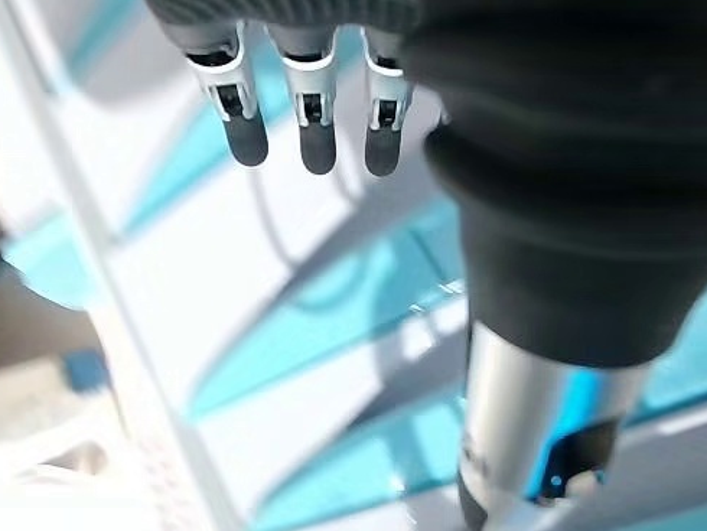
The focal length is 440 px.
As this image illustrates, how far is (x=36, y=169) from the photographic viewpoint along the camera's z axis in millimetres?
382

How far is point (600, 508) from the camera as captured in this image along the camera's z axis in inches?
6.29

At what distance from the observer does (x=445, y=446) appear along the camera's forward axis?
18.3 centimetres

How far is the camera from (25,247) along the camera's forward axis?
38.2 centimetres

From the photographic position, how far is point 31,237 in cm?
38.1

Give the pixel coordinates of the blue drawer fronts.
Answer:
(321,326)
